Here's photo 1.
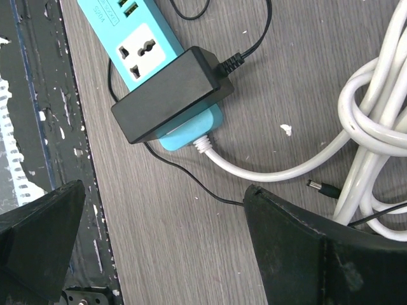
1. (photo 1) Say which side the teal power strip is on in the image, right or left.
left
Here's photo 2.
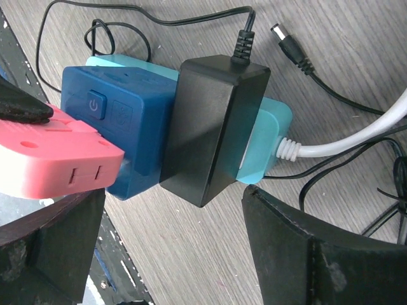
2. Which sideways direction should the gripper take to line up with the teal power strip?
right
